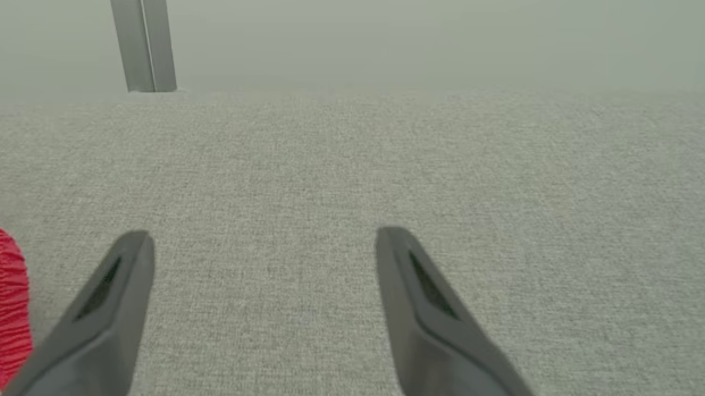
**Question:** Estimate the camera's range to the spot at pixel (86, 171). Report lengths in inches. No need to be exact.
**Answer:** roughly 12 inches

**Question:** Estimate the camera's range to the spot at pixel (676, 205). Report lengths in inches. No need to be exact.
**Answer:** roughly 13 inches

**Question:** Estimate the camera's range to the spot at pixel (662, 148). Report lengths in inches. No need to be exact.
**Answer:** roughly 15 inches

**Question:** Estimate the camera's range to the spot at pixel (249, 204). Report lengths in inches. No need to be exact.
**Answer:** roughly 12 inches

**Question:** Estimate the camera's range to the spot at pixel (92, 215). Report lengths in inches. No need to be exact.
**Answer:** roughly 11 inches

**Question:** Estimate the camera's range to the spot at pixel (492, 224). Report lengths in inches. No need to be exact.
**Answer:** roughly 12 inches

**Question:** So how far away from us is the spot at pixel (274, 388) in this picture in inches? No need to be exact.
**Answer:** roughly 8 inches

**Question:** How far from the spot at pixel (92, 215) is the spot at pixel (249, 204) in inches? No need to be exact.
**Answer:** roughly 3 inches

